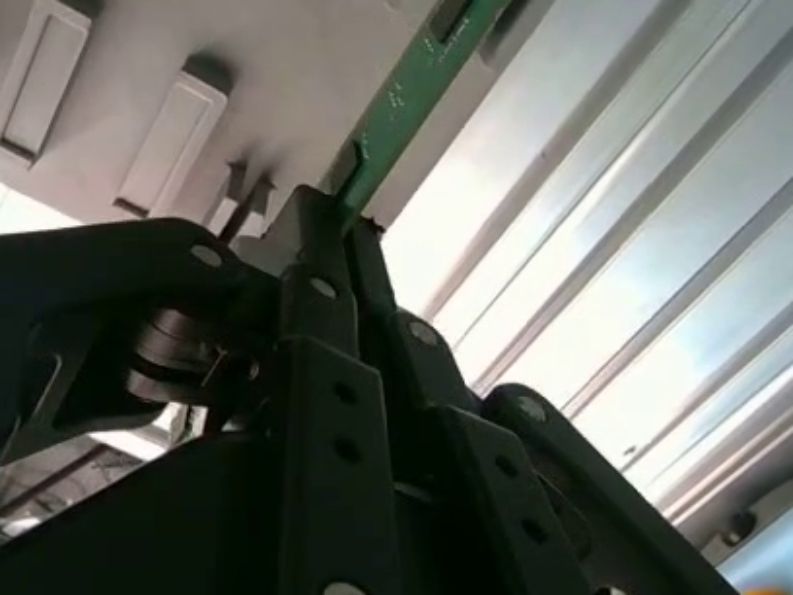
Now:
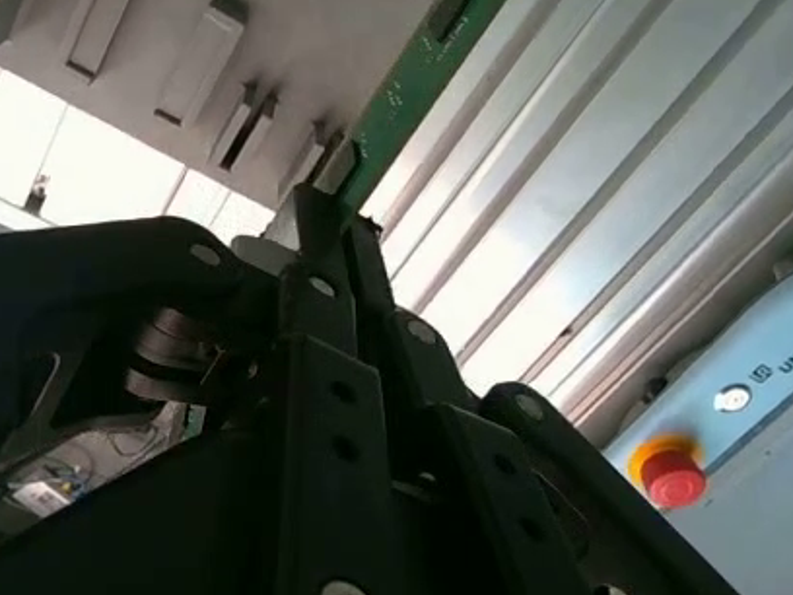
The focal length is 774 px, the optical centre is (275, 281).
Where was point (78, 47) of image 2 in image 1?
[13, 120]
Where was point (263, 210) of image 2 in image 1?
hidden
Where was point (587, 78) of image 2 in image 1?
[671, 160]
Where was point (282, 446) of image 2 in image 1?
on the gripper
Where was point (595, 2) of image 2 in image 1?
[687, 65]
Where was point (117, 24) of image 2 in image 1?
[63, 92]
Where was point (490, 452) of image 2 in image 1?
on the gripper
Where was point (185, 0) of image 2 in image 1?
[151, 63]
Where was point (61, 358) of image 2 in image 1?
on the gripper
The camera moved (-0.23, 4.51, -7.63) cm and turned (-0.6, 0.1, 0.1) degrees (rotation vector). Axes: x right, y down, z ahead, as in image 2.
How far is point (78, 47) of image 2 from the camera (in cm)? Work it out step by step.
Match in image 1: (13, 120)
Lens distortion: small
With the camera's turn undone = (13, 120) rotated by (0.6, -0.1, -0.1) degrees = (11, 112)
Disparity in x = 11 - 78 = -67 px
Pixels from centre = 11 - 275 = -264 px
Depth = (focal length * move right - pixels from centre * move ahead) / disparity = (774 * (-0.23) - (-264) * (-7.63)) / (-67) = (-178.02 - 2014.32) / (-67) = -2192.34 / (-67) = 32.7 cm
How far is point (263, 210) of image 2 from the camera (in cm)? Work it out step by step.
Match in image 1: hidden, so can't triangulate
Estimated depth ≈ 38.5 cm
